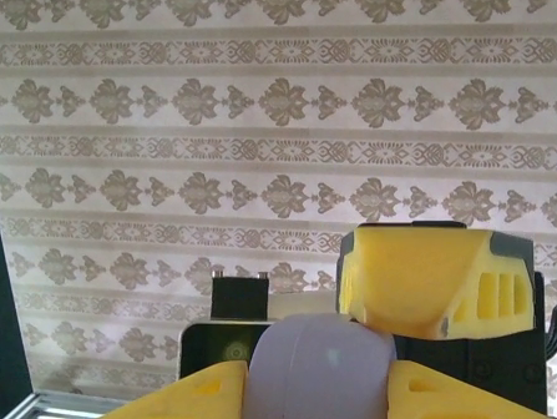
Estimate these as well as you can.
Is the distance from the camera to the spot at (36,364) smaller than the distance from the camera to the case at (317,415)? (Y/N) N.
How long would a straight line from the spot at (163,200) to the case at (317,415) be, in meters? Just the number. 0.741
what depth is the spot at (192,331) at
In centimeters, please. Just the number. 18.1
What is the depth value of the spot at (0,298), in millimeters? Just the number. 2494
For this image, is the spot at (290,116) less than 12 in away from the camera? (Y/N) N.
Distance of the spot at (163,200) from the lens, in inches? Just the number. 31.3
